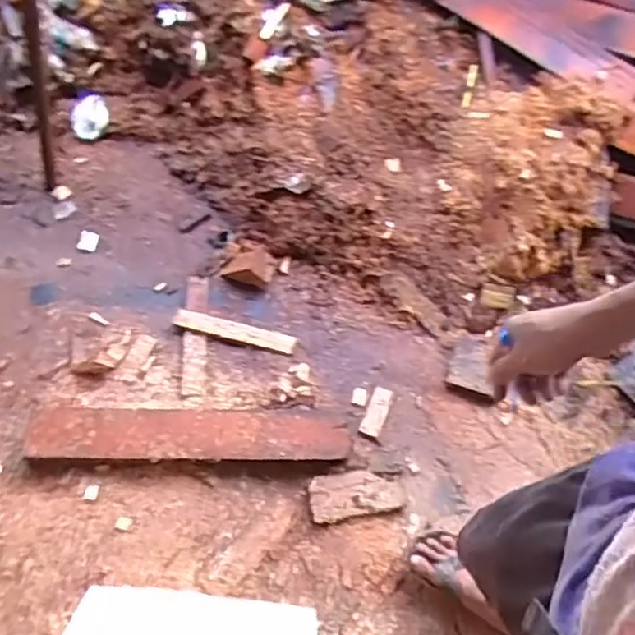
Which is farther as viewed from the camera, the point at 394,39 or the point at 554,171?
the point at 394,39

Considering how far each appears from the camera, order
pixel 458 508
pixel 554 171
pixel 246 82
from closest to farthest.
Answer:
pixel 458 508, pixel 554 171, pixel 246 82

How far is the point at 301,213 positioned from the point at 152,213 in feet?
1.423

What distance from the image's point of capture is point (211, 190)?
5.729ft

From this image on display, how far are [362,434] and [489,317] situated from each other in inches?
16.30

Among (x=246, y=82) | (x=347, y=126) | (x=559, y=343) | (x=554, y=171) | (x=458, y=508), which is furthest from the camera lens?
(x=246, y=82)

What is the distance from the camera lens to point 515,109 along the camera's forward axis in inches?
61.31

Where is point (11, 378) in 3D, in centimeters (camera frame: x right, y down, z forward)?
(-70.5, 14.0, 145.9)

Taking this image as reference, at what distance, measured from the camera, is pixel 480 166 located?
1540 millimetres

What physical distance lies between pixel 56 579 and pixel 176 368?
0.494m

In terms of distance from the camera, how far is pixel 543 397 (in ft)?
2.088

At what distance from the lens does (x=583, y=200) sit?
4.770ft

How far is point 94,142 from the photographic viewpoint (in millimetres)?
1920

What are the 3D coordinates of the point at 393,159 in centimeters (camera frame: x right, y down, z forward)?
(19.4, -40.0, 160.4)

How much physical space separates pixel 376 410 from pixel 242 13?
3.960 feet

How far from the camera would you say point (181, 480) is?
1.329m

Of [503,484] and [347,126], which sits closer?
[503,484]

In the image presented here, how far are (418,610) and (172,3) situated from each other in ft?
5.622

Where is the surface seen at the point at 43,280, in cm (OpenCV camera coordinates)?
(-70.4, -9.5, 162.5)

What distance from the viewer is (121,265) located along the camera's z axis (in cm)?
166.4

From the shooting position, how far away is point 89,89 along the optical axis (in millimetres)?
1920

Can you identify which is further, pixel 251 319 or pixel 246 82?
pixel 246 82

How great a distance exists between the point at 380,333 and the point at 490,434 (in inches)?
13.56
